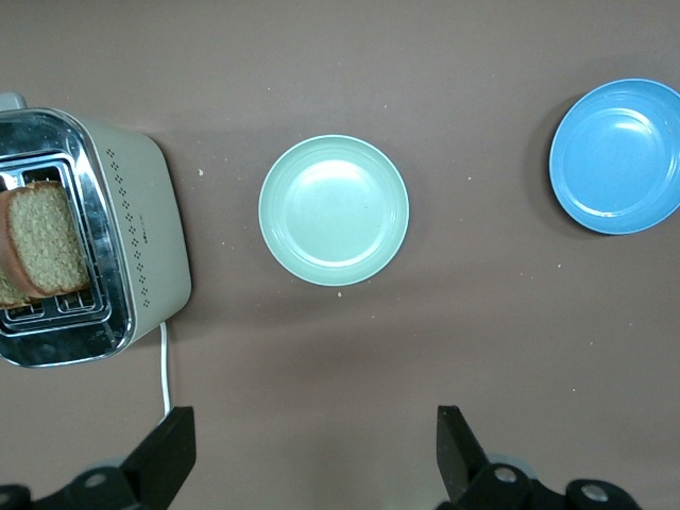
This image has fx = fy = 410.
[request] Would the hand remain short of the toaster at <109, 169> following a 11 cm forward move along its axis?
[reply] yes
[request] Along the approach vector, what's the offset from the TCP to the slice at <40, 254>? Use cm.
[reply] 21.2 cm
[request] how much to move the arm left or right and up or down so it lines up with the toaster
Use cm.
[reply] left 22.2 cm, up 13.0 cm
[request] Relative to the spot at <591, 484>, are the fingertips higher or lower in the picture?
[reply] higher
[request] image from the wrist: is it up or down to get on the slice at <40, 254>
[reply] up
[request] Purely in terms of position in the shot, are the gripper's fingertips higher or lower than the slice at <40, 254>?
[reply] lower
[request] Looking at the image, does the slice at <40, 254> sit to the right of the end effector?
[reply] no
